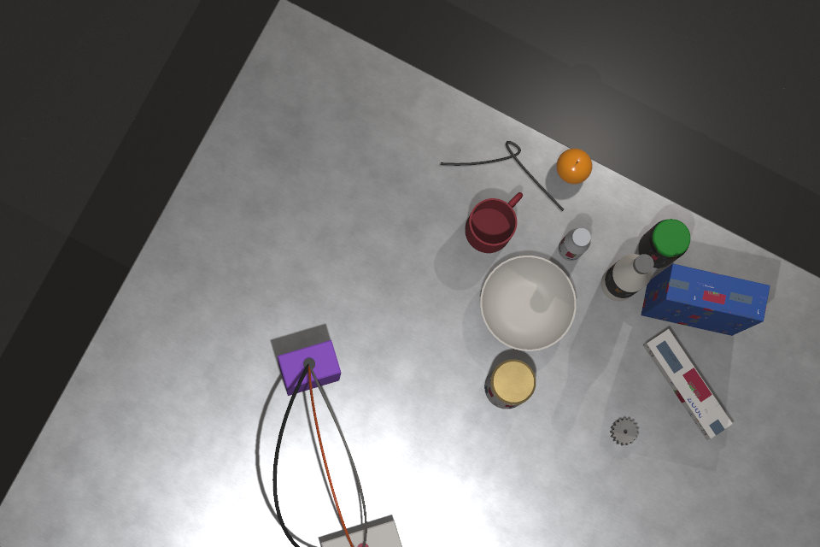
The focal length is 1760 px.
Input: Depth-wise, which is further back, the spot at pixel (706, 208) or the mug at pixel (492, 224)?
1: the spot at pixel (706, 208) 2: the mug at pixel (492, 224)
Output: 1
Input: How far away from the viewer does the bottle at pixel (627, 276) sit?
1: 2.83 m 2: 8.60 m 3: 4.94 m 4: 1.63 m
Output: 1
Input: Measure the bottle at pixel (627, 276) to the box at pixel (688, 385), straight line.
1: 0.24 m 2: 0.14 m 3: 0.09 m
Output: 1
Input: What distance is there between the mug at pixel (492, 224) and the spot at pixel (249, 323)?
1: 0.96 m 2: 0.44 m
Output: 2
